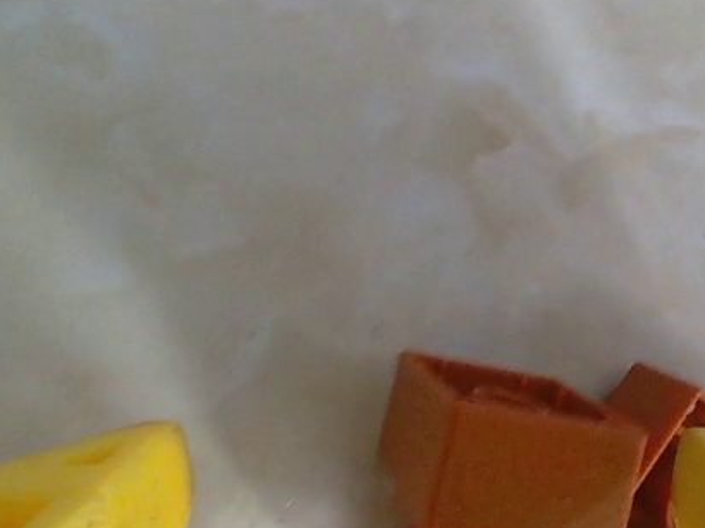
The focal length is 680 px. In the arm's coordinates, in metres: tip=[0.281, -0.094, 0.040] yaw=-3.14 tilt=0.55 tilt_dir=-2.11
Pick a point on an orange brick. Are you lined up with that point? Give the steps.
Orange brick: at (516, 458)
Where the gripper would land: (432, 460)
Offset right in the image ≈ 0.012 m
Offset up in the image ≈ 0.000 m
Image right, in the arm's axes = (cos(yaw), sin(yaw)) = (cos(-3.14), sin(-3.14)) = (-1.000, -0.002)
Image up, in the arm's axes = (-sin(yaw), cos(yaw)) = (0.002, -1.000)
Move = offset right · image right + offset up · image up = 0.012 · (-1.000, -0.002) + 0.000 · (0.002, -1.000) = (-0.012, 0.000) m
New position = tip + move = (0.281, -0.094) + (-0.012, 0.000) = (0.269, -0.094) m
Distance to move = √((-0.012)² + 0.000²) = 0.012 m
Lined up (within 0.02 m)? 0.012 < 0.02, so yes
